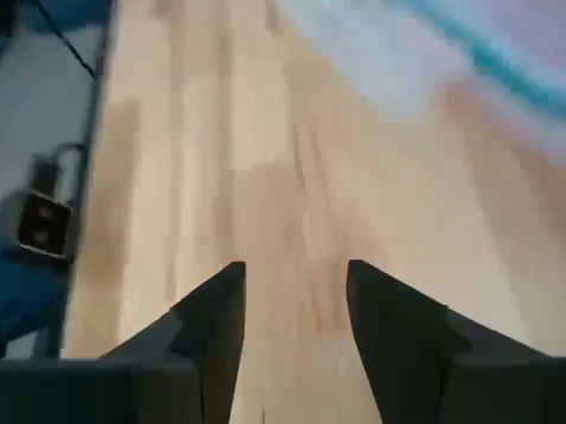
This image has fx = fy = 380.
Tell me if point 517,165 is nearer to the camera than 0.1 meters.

no

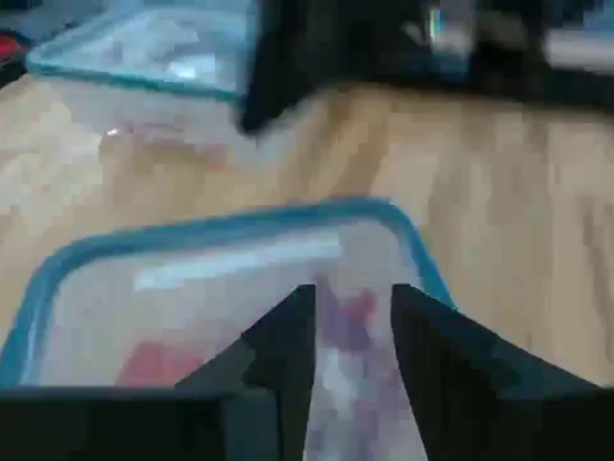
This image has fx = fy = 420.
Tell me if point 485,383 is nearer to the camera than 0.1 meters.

yes

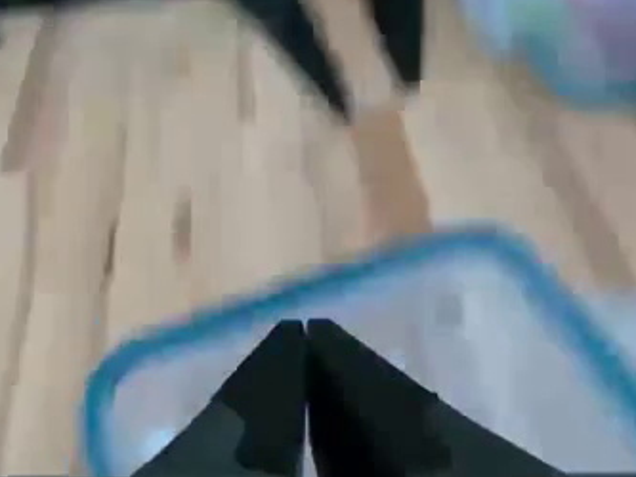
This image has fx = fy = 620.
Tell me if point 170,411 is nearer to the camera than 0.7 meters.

yes

